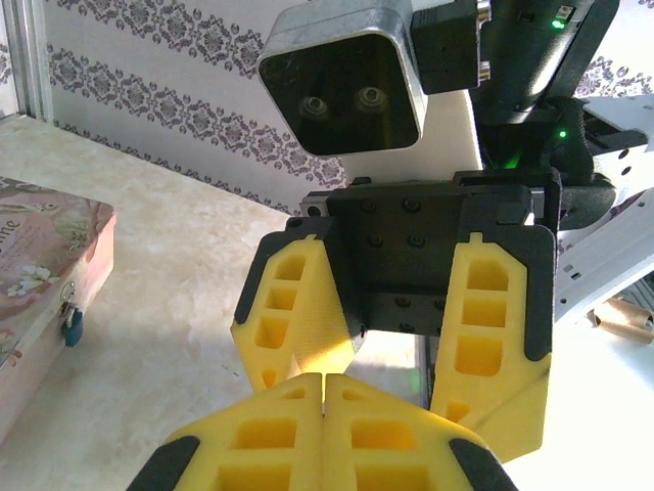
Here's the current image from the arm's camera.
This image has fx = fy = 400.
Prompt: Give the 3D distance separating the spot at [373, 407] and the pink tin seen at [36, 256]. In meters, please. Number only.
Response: 0.391

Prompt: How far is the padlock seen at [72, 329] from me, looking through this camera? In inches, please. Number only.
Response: 14.7

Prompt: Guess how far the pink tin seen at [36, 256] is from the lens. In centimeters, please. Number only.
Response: 36.0

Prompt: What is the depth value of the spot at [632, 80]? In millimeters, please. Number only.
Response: 556

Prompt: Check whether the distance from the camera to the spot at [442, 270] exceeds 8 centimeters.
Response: Yes

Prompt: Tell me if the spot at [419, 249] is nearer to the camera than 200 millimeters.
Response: Yes

